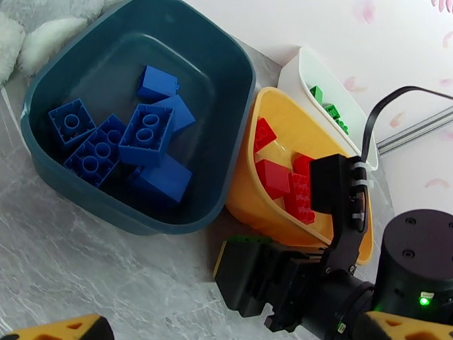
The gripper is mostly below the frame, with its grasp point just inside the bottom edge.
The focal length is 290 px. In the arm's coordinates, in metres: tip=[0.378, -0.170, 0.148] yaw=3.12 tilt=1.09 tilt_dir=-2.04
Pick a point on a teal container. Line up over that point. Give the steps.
Teal container: at (155, 30)
Spot straight below the gripper: (118, 319)
Gap right in the picture ≈ -0.028 m, after correcting for the viewing angle (in raw pixels, the point is right of the landing spot)
Gap up in the picture ≈ 0.301 m
Picture right, in the arm's axes = (cos(yaw), sin(yaw)) = (cos(3.12), sin(3.12)) = (-1.000, 0.022)
Picture up, in the arm's axes = (-sin(yaw), cos(yaw)) = (-0.022, -1.000)
Move = gap right * picture right + gap up * picture up = -0.028 * (-1.000, 0.022) + 0.301 * (-0.022, -1.000) = (0.021, -0.302) m
New position = tip + move = (0.378, -0.170) + (0.021, -0.302) = (0.399, -0.472) m
Length of the move = sqrt(0.021^2 + (-0.302)^2) = 0.303 m
Already lined up (within 0.02 m)? 0.303 >= 0.02, so no
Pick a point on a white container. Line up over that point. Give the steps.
White container: at (298, 72)
Spot straight below the gripper: (118, 319)
Gap right in the picture ≈ 0.181 m
Gap up in the picture ≈ 0.335 m
Picture right, in the arm's axes = (cos(yaw), sin(yaw)) = (cos(3.12), sin(3.12)) = (-1.000, 0.022)
Picture up, in the arm's axes = (-sin(yaw), cos(yaw)) = (-0.022, -1.000)
Move = gap right * picture right + gap up * picture up = 0.181 * (-1.000, 0.022) + 0.335 * (-0.022, -1.000) = (-0.188, -0.331) m
New position = tip + move = (0.378, -0.170) + (-0.188, -0.331) = (0.190, -0.501) m
Length of the move = sqrt((-0.188)^2 + (-0.331)^2) = 0.381 m
Already lined up (within 0.02 m)? 0.381 >= 0.02, so no
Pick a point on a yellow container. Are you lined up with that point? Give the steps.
Yellow container: at (249, 204)
Spot straight below the gripper: (118, 319)
Gap right in the picture ≈ 0.092 m
Gap up in the picture ≈ 0.106 m
Picture right, in the arm's axes = (cos(yaw), sin(yaw)) = (cos(3.12), sin(3.12)) = (-1.000, 0.022)
Picture up, in the arm's axes = (-sin(yaw), cos(yaw)) = (-0.022, -1.000)
Move = gap right * picture right + gap up * picture up = 0.092 * (-1.000, 0.022) + 0.106 * (-0.022, -1.000) = (-0.094, -0.104) m
New position = tip + move = (0.378, -0.170) + (-0.094, -0.104) = (0.284, -0.274) m
Length of the move = sqrt((-0.094)^2 + (-0.104)^2) = 0.140 m
Lined up (within 0.02 m)? 0.140 >= 0.02, so no
